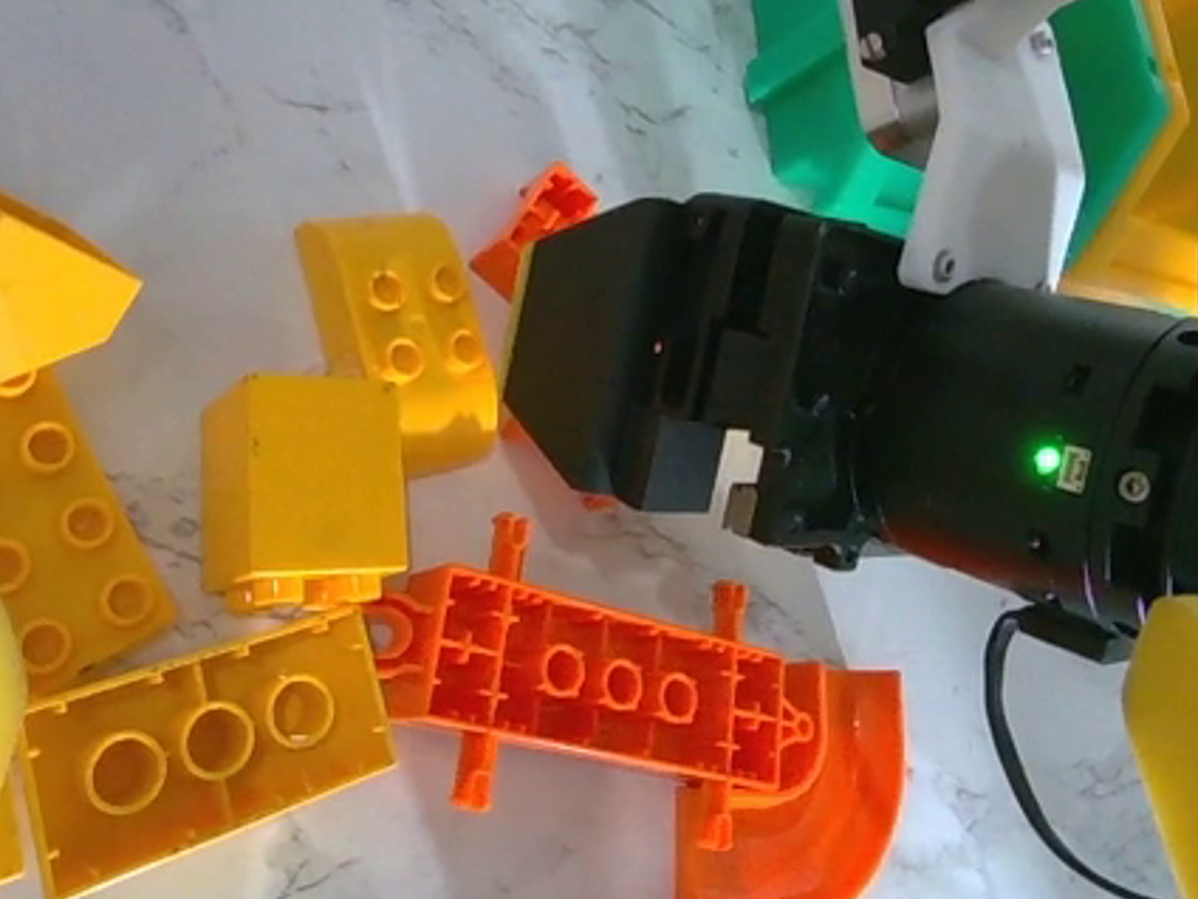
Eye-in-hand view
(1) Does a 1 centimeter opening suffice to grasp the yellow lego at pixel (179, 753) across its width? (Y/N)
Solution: N
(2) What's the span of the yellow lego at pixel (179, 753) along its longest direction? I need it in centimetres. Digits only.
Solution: 6.2
